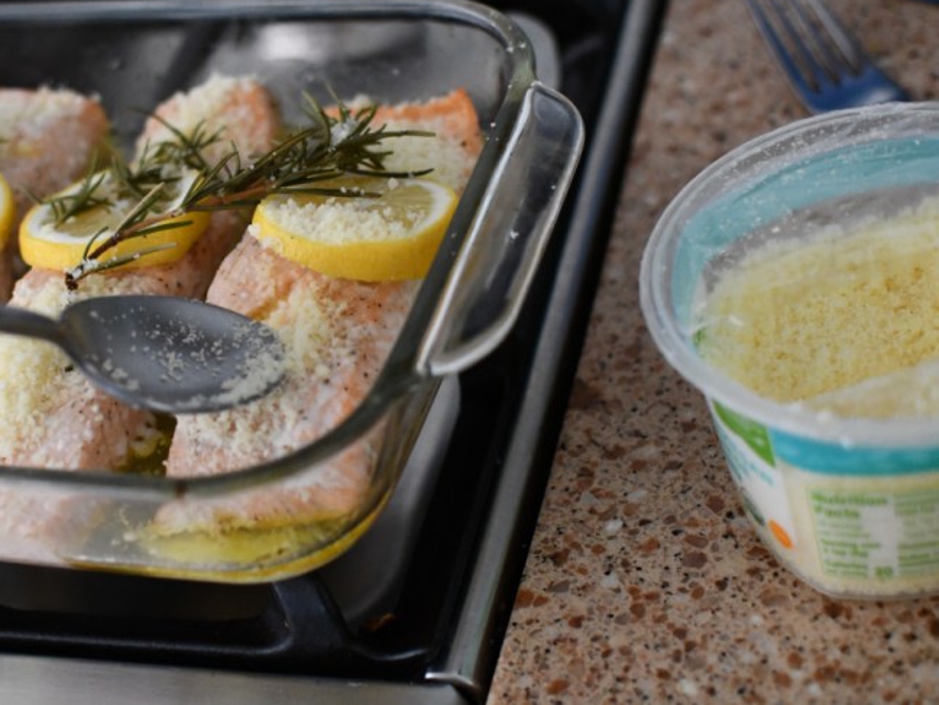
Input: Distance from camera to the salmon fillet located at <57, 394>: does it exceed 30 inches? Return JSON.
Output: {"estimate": false}
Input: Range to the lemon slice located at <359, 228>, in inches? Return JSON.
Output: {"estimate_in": 22.7}
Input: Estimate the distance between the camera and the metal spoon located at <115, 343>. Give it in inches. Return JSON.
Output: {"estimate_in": 21.9}
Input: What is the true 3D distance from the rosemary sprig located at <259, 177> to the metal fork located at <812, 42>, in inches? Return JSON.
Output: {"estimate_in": 8.7}
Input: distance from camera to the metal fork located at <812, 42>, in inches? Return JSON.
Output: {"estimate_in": 27.4}
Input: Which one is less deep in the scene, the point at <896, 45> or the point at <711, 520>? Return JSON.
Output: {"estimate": "point at <711, 520>"}
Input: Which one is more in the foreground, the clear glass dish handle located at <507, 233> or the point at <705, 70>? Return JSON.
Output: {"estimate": "clear glass dish handle located at <507, 233>"}
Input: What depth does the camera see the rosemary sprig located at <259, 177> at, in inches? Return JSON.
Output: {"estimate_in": 24.0}
